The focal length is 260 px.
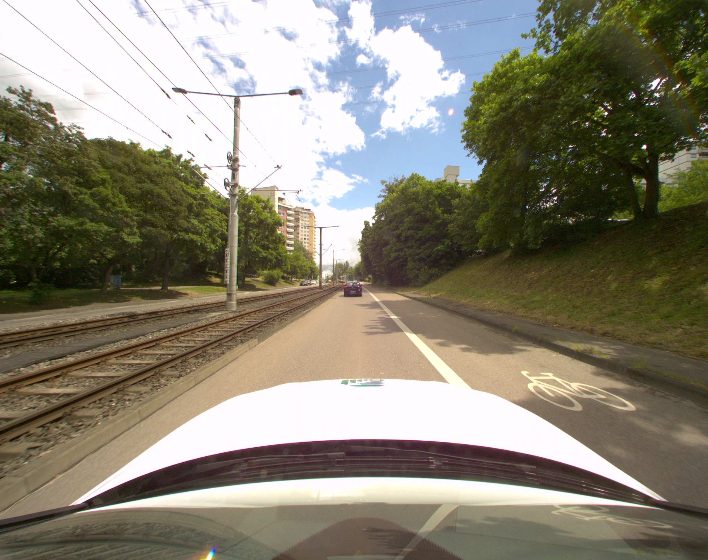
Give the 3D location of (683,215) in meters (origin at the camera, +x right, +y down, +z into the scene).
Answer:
(12.84, -2.46, 10.47)

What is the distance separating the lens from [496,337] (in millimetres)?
6847

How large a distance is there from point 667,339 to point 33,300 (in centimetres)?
2660

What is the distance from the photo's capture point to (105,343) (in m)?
6.22

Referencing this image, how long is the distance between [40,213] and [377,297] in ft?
67.5

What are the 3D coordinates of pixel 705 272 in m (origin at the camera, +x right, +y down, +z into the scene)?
(9.09, -0.16, 6.94)

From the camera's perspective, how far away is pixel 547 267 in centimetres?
1386

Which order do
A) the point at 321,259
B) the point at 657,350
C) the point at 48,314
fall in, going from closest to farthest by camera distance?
the point at 657,350, the point at 48,314, the point at 321,259

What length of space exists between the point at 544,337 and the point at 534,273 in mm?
9486

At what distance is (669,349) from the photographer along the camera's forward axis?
4.86 metres

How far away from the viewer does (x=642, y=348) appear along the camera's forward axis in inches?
199

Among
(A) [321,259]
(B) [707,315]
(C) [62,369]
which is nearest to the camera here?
(C) [62,369]

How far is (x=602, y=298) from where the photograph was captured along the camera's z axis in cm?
839

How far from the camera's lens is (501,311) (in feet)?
35.3

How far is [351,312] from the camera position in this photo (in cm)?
1273

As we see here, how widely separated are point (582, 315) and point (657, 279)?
2.54 meters

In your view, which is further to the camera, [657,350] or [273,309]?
[273,309]

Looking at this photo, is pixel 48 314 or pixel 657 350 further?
pixel 48 314

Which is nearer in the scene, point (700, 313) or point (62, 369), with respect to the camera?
point (62, 369)

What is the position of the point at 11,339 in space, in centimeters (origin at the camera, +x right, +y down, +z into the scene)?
(-925, 160, 705)

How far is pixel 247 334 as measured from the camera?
25.0ft

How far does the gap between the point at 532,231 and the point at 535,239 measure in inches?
25.6

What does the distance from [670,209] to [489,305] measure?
9.09m
